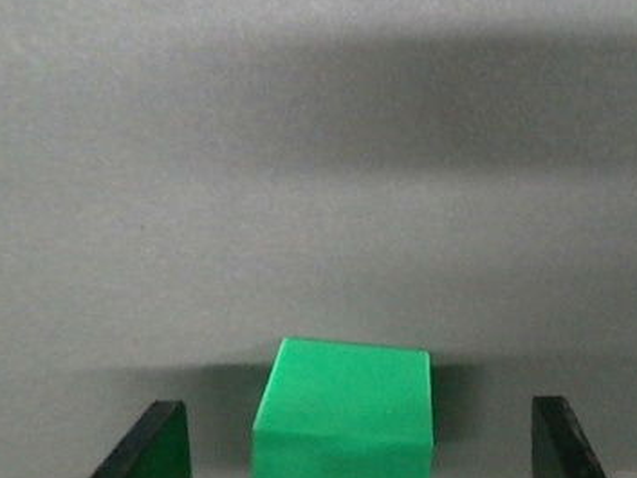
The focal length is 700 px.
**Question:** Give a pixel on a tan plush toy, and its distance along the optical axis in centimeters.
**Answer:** I can't spot any tan plush toy.

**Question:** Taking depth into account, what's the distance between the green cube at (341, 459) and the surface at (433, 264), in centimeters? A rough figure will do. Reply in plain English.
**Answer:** The distance of the green cube at (341, 459) from the surface at (433, 264) is about 4 cm.

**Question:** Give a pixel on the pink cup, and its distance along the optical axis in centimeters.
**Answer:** I'd need a view that shows the pink cup, and this one doesn't.

